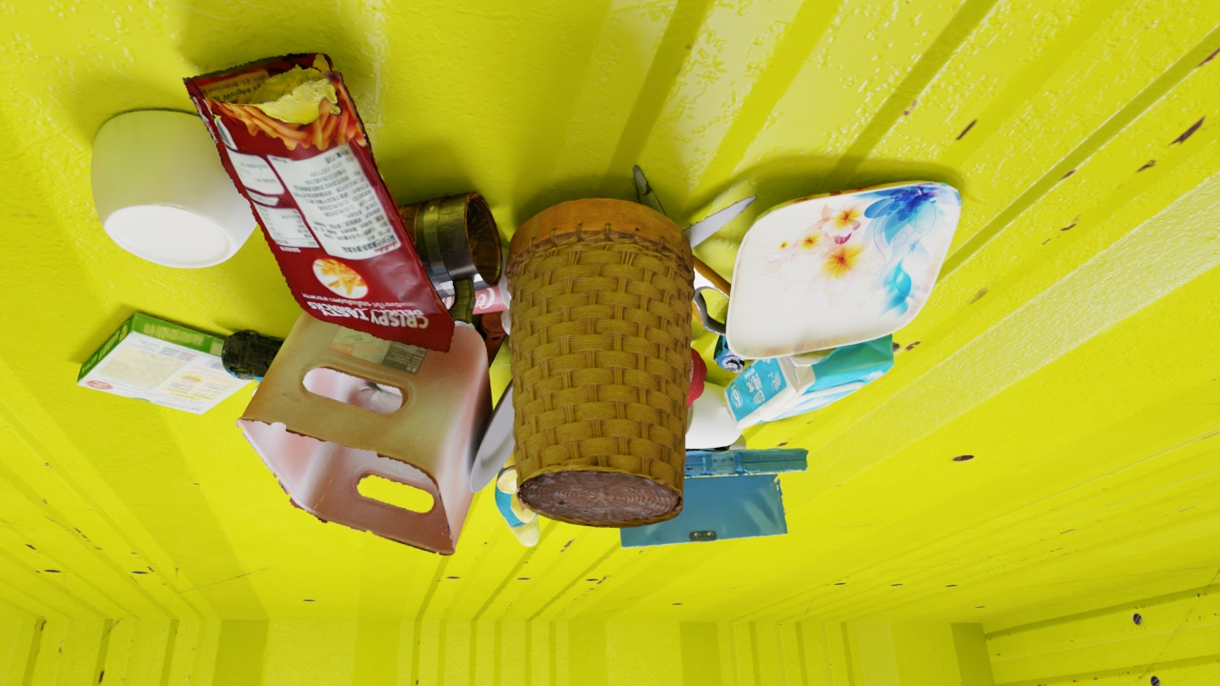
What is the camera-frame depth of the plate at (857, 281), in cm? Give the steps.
Edges: (733, 275), (953, 238)
Actual size across the line of sight ≈ 18.6 cm
Apparent size = √((953 - 733)² + (275 - 238)²) = 223 px
Focal length ≈ 870 px
Depth = focal length · actual size / apparent size = 870 · 18.6 / 223 = 72.6 cm
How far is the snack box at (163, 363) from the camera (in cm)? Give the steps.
Edges: (100, 346), (247, 384)
Actual size across the line of sight ≈ 15.8 cm
Apparent size = √((247 - 100)² + (384 - 346)²) = 152 px
Depth = focal length · actual size / apparent size = 870 · 15.8 / 152 = 90.4 cm
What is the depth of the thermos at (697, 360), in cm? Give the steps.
Edges: (504, 311), (703, 390)
Actual size across the line of sight ≈ 20.8 cm
Apparent size = √((703 - 504)² + (390 - 311)²) = 214 px
Depth = focal length · actual size / apparent size = 870 · 20.8 / 214 = 84.6 cm
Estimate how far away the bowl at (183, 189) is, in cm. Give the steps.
Edges: (93, 200), (246, 200)
Actual size across the line of sight ≈ 10.7 cm
Apparent size = 246 - 93 = 153 px
Depth = focal length · actual size / apparent size = 870 · 10.7 / 153 = 60.8 cm
